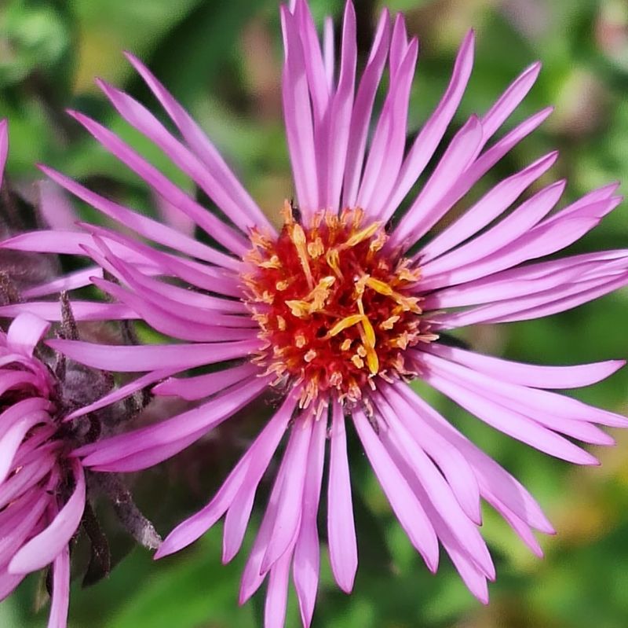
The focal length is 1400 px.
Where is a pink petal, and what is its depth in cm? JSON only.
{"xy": [151, 354], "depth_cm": 6.9}
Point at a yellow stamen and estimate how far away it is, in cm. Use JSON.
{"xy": [301, 251], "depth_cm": 8.2}
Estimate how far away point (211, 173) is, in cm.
7.9
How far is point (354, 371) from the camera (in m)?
0.081
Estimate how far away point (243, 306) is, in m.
0.080
